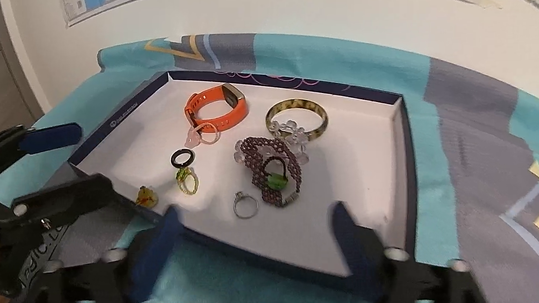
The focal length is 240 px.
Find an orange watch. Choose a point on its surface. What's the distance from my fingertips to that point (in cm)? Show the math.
Where the fingertips would meet: pixel (256, 211), depth: about 12.9 cm
Orange watch: pixel (227, 92), depth: about 26.1 cm
Ahead = object depth - fingertip depth = 26.1 - 12.9 = 13.2 cm
Right of the fingertips: about -3.0 cm
Down from the fingertips: about -9.5 cm
Total distance = sqrt(ahead^2 + right^2 + down^2) = sqrt(13.2^2 + (-3.0)^2 + (-9.5)^2) = 16.5 cm
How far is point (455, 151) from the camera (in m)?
0.177
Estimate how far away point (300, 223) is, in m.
0.158
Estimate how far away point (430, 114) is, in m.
0.211
